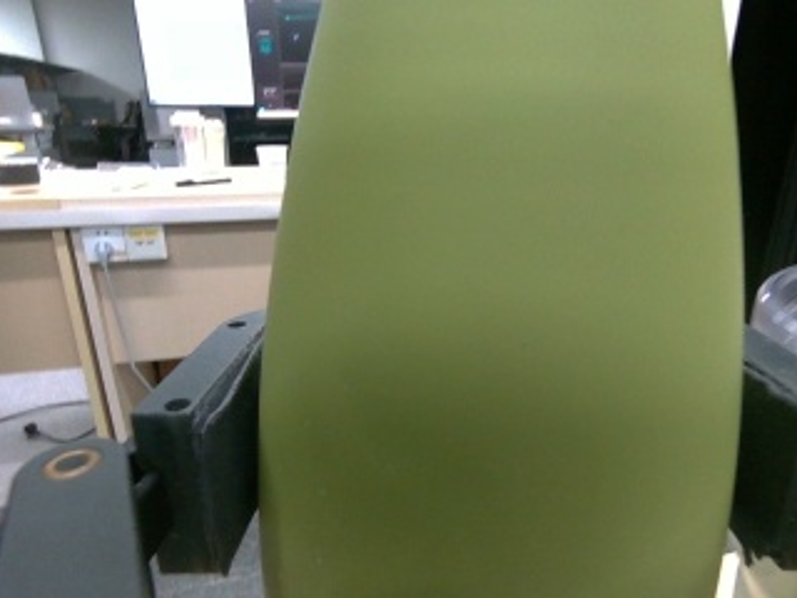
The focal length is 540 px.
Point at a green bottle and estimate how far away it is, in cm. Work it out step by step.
Location: (501, 382)
Endpoints: (272, 299), (740, 299)
Size in pixels = 740 - 272 = 468 px
Real size ≈ 5.6 cm
Depth = focal length × real size / size in pixels = 540 × 5.6 / 468 = 6.5 cm
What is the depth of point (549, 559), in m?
0.063
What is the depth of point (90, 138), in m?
4.153
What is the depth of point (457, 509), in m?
0.063
